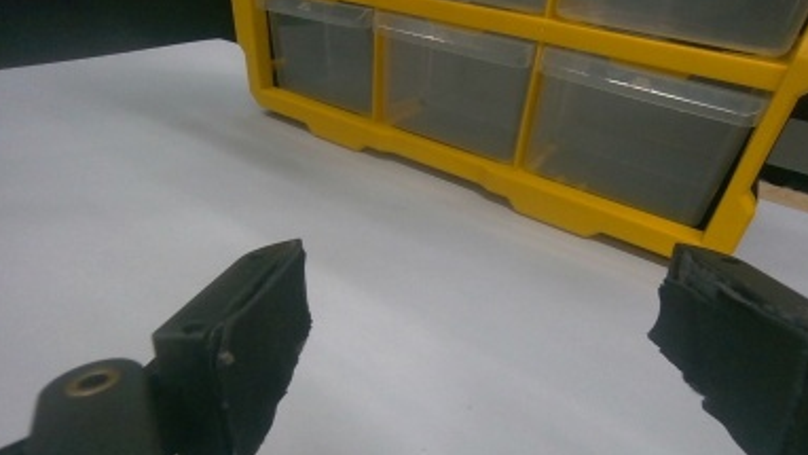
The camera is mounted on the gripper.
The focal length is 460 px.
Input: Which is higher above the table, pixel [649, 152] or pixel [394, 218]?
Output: pixel [649, 152]
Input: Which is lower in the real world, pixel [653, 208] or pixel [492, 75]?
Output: pixel [653, 208]
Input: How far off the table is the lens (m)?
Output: 0.16 m
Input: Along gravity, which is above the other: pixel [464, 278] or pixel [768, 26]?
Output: pixel [768, 26]
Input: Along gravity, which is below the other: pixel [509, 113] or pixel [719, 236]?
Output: pixel [719, 236]
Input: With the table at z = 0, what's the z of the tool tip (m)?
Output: 0.09 m
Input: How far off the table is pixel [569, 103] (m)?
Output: 0.08 m
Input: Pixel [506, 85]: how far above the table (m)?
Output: 0.08 m
